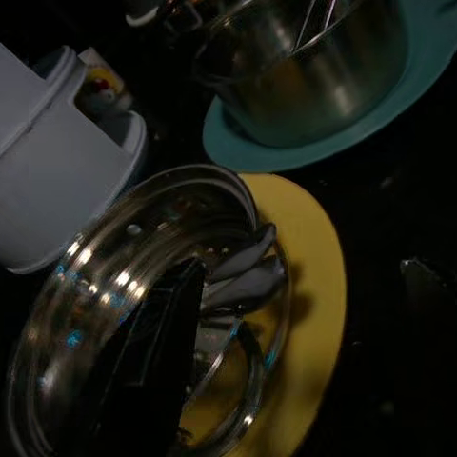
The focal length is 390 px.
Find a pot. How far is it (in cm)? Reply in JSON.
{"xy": [289, 94], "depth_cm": 25.1}
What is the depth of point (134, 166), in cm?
41.4
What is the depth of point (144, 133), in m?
0.44
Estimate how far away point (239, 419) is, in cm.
15.6
